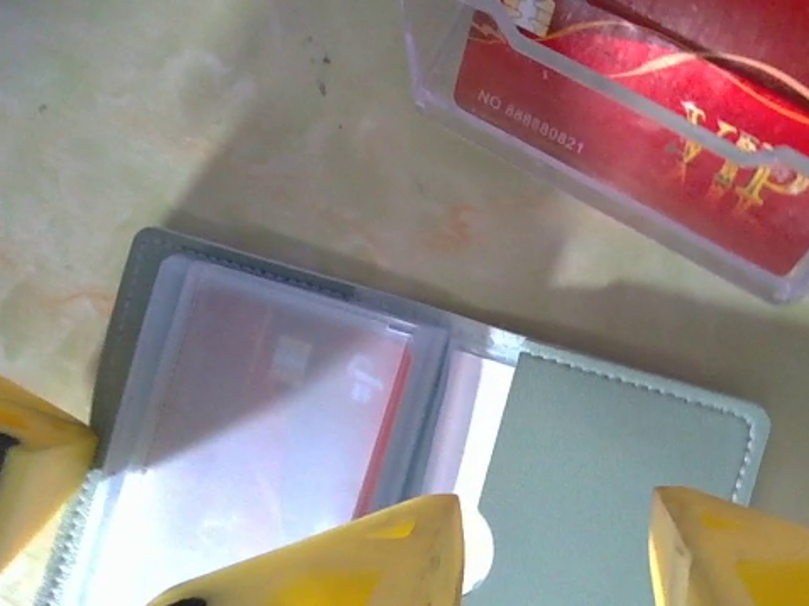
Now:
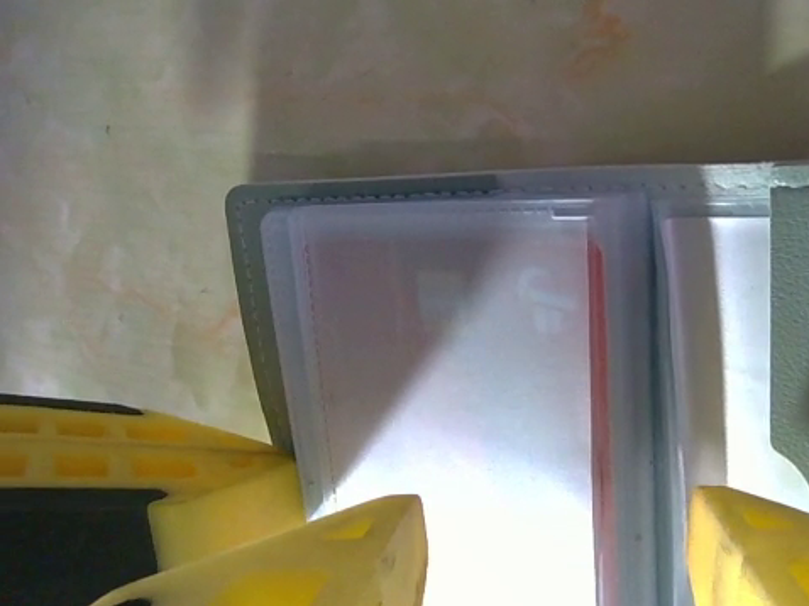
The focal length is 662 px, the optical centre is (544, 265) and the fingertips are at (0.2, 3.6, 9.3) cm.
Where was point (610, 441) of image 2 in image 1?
[376, 484]
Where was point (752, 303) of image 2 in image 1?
[491, 417]
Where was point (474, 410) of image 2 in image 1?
[285, 442]
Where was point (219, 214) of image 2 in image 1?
[117, 219]
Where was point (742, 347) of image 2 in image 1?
[478, 442]
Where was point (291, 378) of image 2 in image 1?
[136, 383]
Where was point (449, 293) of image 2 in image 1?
[298, 356]
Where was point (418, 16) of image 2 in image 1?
[344, 161]
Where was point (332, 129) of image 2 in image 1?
[246, 201]
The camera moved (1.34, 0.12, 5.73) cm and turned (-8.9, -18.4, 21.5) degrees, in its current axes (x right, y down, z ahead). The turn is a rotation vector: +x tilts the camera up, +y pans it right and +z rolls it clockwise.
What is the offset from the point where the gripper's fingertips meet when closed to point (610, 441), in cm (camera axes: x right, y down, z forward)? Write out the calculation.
In image 1: (376, 484)
Lens distortion: small
Without the rotation = (376, 484) rotated by (8.9, 18.4, -21.5) degrees = (658, 379)
Shift in y = 379 - 441 = -62 px
Pixels from centre = 379 - 265 = 114 px
Depth = (focal length * move down - pixels from centre * move ahead) / shift = (662 * 0.12 - 114 * 5.73) / (-62) = (79.44 - 653.22) / (-62) = -573.78 / (-62) = 9.3 cm
Right of the camera = (x - centre x) * depth / focal length = (610 - 544) * 9.3 / 662 = 0.9 cm
Down from the camera = (y - centre y) * depth / focal length = (441 - 265) * 9.3 / 662 = 2.5 cm
From the fingertips = (right, down, depth) - fingertips = (0.9, 2.5, 9.3) - (0.2, 3.6, 9.3) = (0.7, -1.1, 0.0) cm
Between the fingers? maybe
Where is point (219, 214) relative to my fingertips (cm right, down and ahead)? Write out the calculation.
In image 1: (117, 219)
Lens distortion: small
Without the rotation = (117, 219) rotated by (8.9, 18.4, -21.5) degrees = (362, 233)
Shift in x = 362 - 219 = 143 px
Pixels from centre = 362 - 544 = -182 px
Depth = (focal length * move right - pixels from centre * move ahead) / shift = (662 * 1.34 - (-182) * 5.73) / 143 = (887.08 - (-1042.86)) / 143 = 1929.94 / 143 = 13.5 cm
Right of the camera = (x - centre x) * depth / focal length = (219 - 544) * 13.5 / 662 = -6.6 cm
Down from the camera = (y - centre y) * depth / focal length = (214 - 265) * 13.5 / 662 = -1.0 cm
From the fingertips = (right, down, depth) - fingertips = (-6.6, -1.0, 13.5) - (0.2, 3.6, 9.3) = (-6.8, -4.6, 4.2) cm
Between the fingers? no
